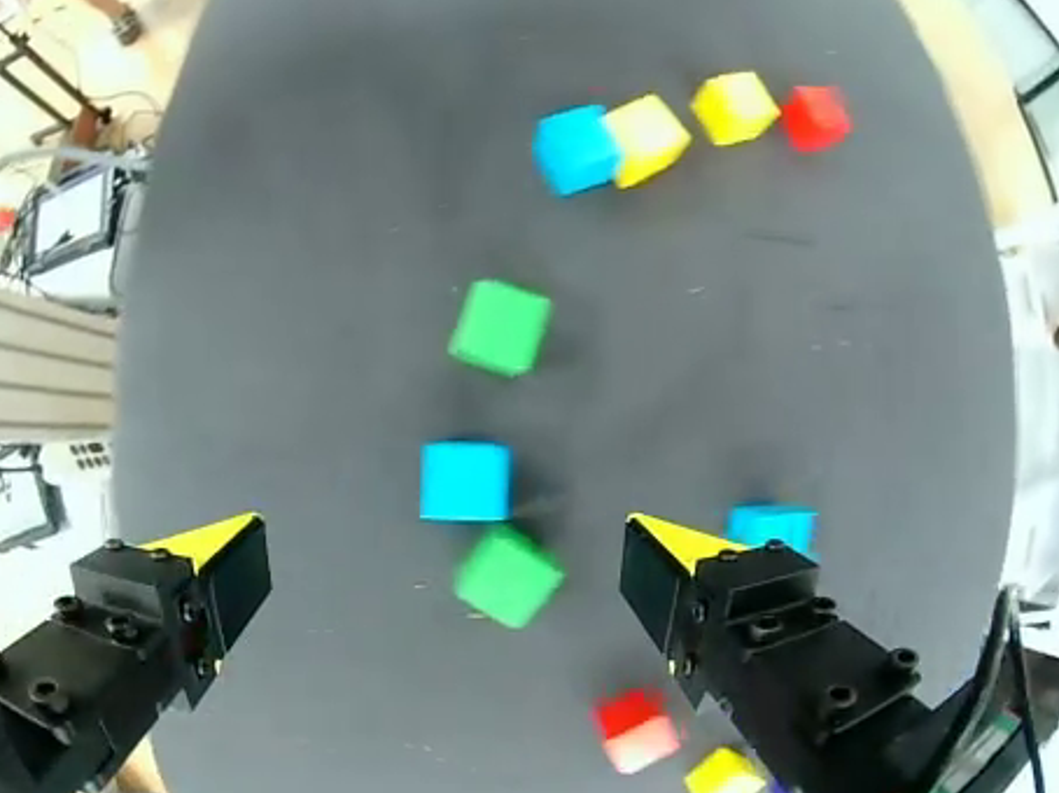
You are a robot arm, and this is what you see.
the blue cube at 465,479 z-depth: 7in
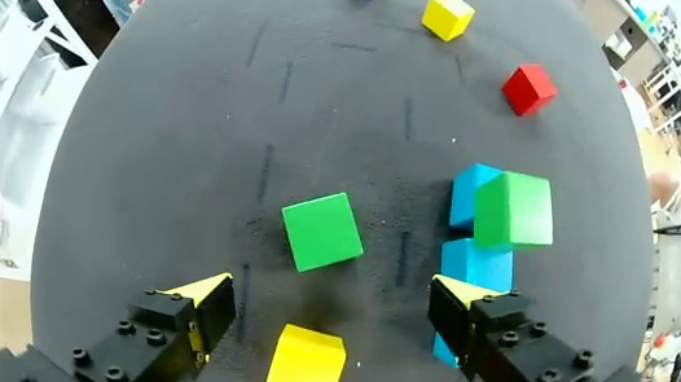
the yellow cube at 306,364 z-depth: 4in
